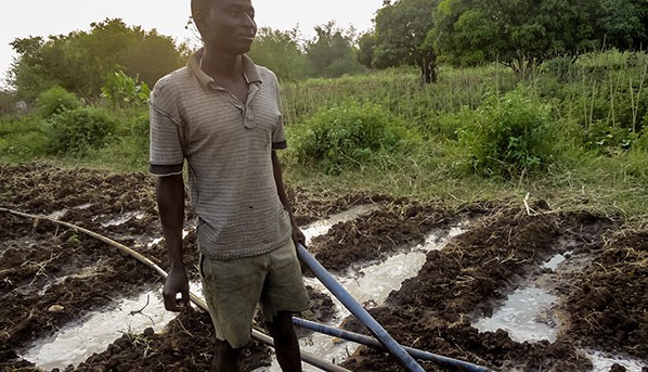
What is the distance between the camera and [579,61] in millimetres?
10203

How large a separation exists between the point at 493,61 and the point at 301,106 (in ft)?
17.8

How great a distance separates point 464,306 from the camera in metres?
2.94

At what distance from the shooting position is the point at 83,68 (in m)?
22.4

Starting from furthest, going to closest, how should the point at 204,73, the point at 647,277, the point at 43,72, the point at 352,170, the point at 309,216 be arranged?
the point at 43,72 > the point at 352,170 > the point at 309,216 > the point at 647,277 > the point at 204,73

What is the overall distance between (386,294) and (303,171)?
365 centimetres

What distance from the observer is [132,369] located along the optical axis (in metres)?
2.59

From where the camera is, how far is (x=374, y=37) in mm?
25991

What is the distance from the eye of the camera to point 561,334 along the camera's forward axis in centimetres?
260

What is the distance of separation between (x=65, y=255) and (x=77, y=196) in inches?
93.5

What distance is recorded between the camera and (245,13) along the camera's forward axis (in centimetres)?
154

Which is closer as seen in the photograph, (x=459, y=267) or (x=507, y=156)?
(x=459, y=267)

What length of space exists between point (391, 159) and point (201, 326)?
393cm

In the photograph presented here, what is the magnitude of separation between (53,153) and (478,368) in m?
11.9

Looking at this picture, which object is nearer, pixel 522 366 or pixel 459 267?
pixel 522 366

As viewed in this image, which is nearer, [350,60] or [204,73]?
[204,73]

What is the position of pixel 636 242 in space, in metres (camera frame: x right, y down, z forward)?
(2.31, 0.42, 3.39)

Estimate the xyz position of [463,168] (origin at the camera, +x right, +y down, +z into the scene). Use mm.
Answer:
(1682, -209, 5644)

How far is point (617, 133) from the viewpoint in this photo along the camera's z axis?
586 centimetres

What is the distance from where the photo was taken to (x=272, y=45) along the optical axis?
26002 millimetres

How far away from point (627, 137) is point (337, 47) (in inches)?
1477

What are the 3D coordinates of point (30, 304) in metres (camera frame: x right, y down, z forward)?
(-2.11, 0.85, 3.52)

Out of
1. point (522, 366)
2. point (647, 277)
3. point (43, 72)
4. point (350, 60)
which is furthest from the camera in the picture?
point (350, 60)
